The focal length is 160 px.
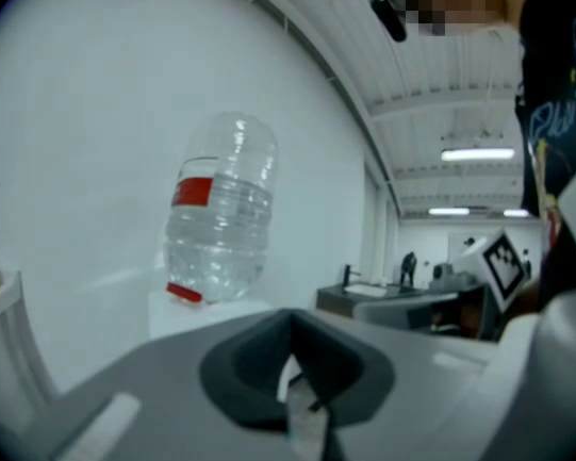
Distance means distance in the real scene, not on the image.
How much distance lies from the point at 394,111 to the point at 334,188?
1212 mm

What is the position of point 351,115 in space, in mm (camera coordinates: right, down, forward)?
(716, -1309, 1515)

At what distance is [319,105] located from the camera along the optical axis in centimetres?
102.1

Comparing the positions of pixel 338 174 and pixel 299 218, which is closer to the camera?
pixel 299 218

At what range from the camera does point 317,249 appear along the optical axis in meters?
1.014

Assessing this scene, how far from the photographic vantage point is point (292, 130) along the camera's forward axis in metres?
0.805

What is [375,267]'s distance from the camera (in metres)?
2.627

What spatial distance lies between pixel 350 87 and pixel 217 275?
176.2 centimetres

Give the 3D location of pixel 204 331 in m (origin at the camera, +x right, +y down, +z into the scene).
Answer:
(-0.044, 0.054, 0.072)

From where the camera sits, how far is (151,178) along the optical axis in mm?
383

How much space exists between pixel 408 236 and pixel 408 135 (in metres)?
3.398

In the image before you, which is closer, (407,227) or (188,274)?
(188,274)

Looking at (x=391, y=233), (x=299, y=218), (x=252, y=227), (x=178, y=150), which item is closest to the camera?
(x=252, y=227)

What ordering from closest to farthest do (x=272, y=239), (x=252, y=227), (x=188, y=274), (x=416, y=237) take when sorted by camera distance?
1. (x=188, y=274)
2. (x=252, y=227)
3. (x=272, y=239)
4. (x=416, y=237)

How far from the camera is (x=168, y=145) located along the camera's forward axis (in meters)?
0.400

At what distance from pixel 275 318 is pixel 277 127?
855mm

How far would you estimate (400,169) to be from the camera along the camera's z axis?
2528mm

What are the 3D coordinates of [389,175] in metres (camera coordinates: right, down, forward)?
(1.792, -0.990, 2.481)

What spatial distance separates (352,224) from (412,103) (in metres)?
1.444

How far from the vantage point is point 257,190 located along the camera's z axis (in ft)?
1.092

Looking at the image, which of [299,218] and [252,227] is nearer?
[252,227]

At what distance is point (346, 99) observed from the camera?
1403 millimetres

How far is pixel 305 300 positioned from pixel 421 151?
277.5 cm
